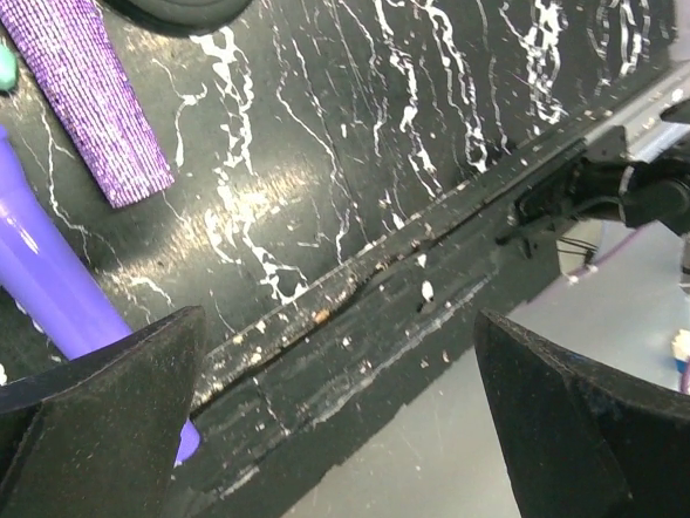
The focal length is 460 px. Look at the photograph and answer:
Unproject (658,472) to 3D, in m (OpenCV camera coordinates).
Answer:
(0.044, 0.030, 0.063)

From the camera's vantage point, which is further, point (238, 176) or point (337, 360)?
point (337, 360)

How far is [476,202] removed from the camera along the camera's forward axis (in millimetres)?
423

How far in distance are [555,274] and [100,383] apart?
509 mm

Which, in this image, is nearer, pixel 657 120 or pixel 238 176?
pixel 238 176

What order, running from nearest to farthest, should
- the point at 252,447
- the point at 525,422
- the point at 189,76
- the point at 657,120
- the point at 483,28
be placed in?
the point at 525,422
the point at 189,76
the point at 252,447
the point at 483,28
the point at 657,120

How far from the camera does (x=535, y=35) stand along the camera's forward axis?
1.397ft

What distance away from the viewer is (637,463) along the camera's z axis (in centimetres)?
6.8

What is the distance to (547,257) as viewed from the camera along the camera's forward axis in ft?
1.624

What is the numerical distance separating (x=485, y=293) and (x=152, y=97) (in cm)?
33.5

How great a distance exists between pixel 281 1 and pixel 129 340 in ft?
0.845

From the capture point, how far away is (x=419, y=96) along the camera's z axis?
36.4 centimetres

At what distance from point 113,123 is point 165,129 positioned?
47 mm

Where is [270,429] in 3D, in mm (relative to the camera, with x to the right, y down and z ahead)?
(-56, 128, 343)

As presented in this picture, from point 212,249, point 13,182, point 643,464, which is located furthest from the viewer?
point 212,249

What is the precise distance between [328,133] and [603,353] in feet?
1.646

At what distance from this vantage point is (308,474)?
36.7cm

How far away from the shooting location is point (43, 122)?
234 millimetres

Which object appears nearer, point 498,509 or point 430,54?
point 430,54

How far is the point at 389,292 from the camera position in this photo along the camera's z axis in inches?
15.17

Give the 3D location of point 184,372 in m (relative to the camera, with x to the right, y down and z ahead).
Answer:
(-0.046, 0.032, 0.130)

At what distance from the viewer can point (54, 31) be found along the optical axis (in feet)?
0.661

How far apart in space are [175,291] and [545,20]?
409mm
